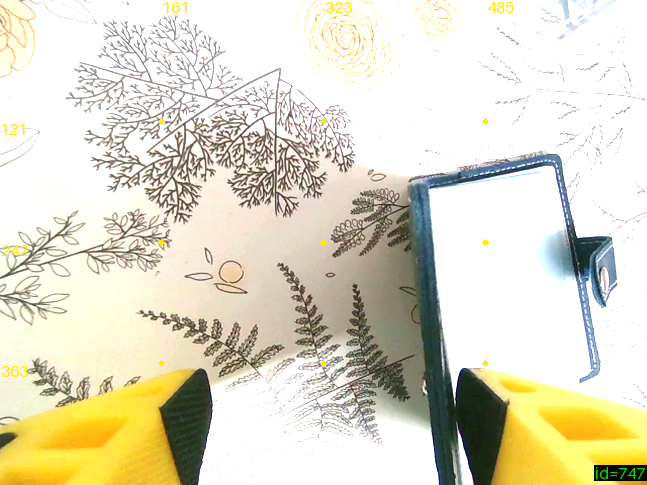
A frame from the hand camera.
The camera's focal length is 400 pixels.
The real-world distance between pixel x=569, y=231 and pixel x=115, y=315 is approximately 18 cm.
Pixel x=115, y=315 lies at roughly 11 cm from the camera.
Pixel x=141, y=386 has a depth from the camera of 8 cm.
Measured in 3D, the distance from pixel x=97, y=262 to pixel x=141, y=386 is 5 cm.
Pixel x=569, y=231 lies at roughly 17 cm from the camera.
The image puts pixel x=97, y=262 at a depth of 11 cm.
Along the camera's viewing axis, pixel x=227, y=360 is 12 cm out.
